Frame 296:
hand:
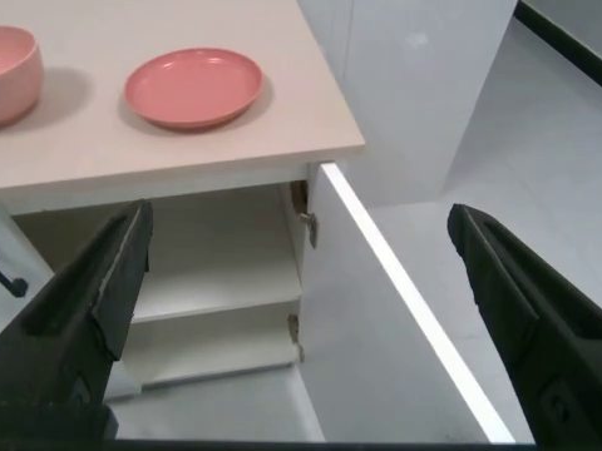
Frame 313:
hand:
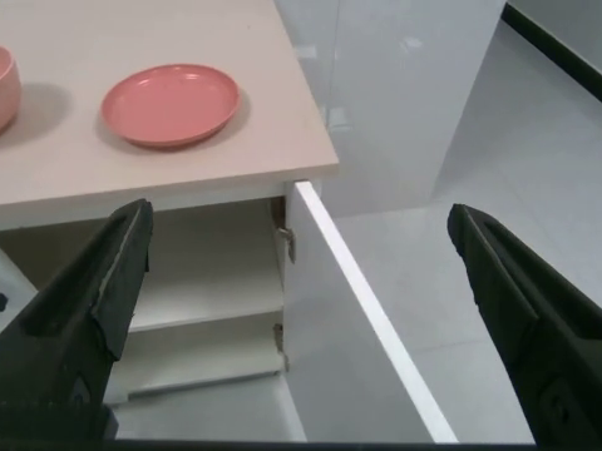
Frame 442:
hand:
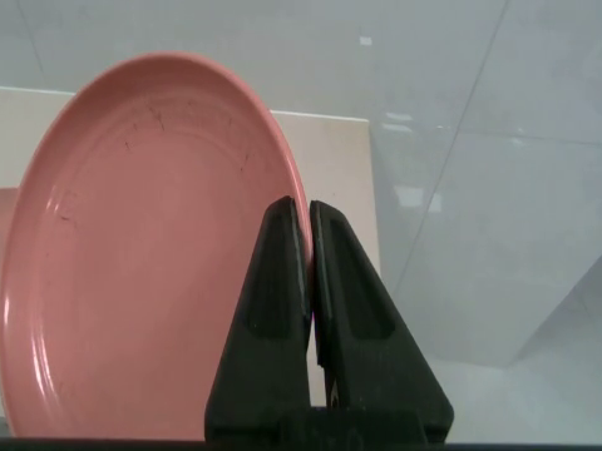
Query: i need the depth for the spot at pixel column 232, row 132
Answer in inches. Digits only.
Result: 5.7
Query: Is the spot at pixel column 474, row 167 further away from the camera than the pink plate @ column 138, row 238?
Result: yep
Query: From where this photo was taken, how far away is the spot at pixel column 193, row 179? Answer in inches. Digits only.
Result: 6.2
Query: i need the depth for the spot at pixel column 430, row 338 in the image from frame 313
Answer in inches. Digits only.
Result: 47.4
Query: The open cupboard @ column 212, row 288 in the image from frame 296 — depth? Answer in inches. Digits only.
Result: 30.2
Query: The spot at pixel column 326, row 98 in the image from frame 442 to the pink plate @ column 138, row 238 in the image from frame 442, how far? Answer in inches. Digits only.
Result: 25.0
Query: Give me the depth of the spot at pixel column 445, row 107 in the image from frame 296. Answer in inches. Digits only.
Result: 48.7
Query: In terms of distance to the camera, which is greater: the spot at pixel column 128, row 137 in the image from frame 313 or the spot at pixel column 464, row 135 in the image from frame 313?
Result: spot at pixel column 464, row 135 in the image from frame 313
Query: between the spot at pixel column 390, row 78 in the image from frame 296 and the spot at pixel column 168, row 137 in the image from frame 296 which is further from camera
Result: spot at pixel column 390, row 78 in the image from frame 296
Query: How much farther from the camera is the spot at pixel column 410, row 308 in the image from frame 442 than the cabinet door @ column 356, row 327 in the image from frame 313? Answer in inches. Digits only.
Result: 29.2
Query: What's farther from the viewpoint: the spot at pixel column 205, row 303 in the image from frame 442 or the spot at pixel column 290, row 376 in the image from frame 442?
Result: spot at pixel column 205, row 303 in the image from frame 442
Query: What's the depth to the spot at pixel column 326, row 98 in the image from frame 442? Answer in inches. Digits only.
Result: 29.4
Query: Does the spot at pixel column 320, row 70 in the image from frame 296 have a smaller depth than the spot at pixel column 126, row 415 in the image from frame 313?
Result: yep
